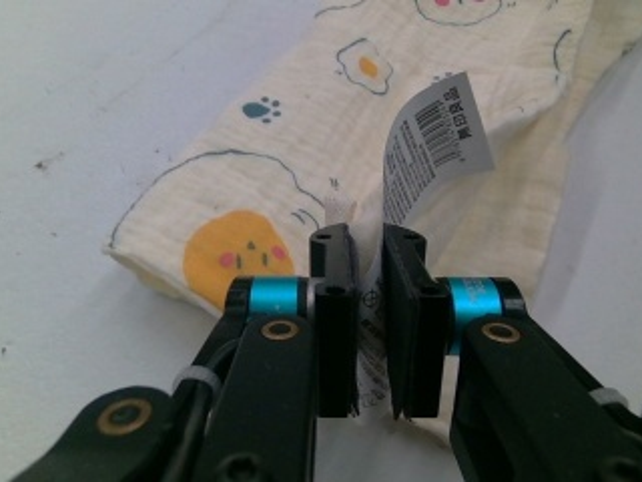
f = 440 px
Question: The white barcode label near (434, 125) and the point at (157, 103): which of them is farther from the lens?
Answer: Looks like the point at (157, 103).

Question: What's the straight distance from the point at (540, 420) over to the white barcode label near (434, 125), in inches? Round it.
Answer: Looks like 4 in.

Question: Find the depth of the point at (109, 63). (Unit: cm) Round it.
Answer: Roughly 24 cm.

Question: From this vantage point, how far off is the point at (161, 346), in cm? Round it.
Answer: Looks like 14 cm.

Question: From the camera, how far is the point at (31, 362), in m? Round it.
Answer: Close to 0.14 m.

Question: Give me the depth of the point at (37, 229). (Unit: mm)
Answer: I'd say 170 mm.

